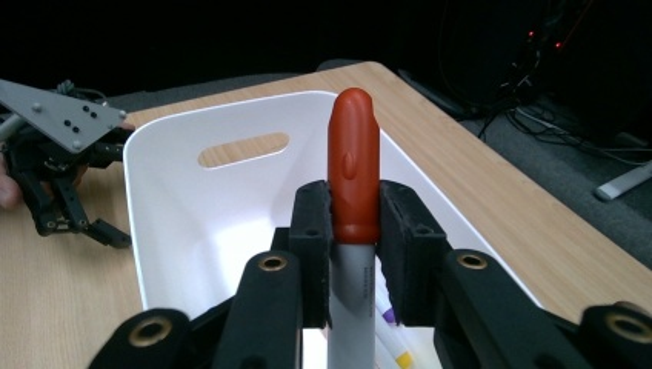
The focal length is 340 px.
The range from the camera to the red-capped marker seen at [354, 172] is 3.9 inches.
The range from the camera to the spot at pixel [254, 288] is 2.4 inches.
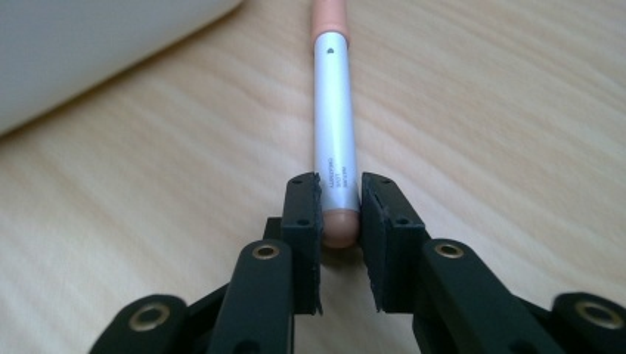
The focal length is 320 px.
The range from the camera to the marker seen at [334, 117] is 4.1 inches.
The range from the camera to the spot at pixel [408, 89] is 5.7 inches.
